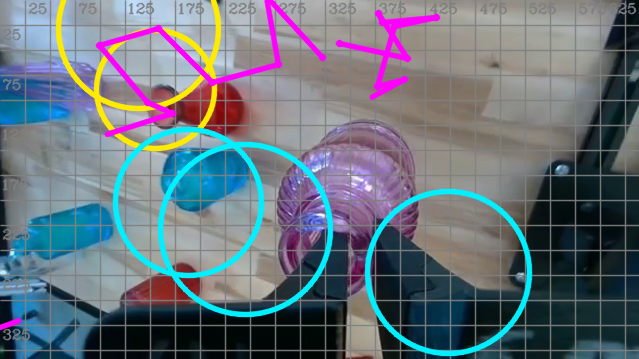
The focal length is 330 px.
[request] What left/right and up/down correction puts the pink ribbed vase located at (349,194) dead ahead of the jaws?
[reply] 0.1 inches to the left, 0.4 inches up.
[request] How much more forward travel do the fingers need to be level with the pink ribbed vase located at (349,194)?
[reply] About 0.4 inches.
